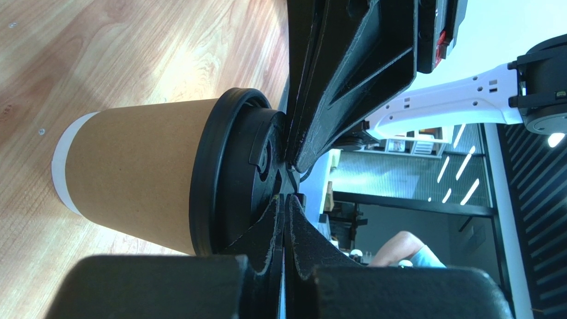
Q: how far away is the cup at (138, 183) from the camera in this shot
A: I'd say 121 mm.
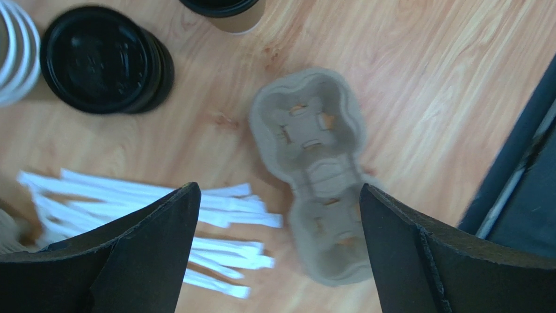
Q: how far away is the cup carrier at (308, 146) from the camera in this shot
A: I'd say 335 mm.
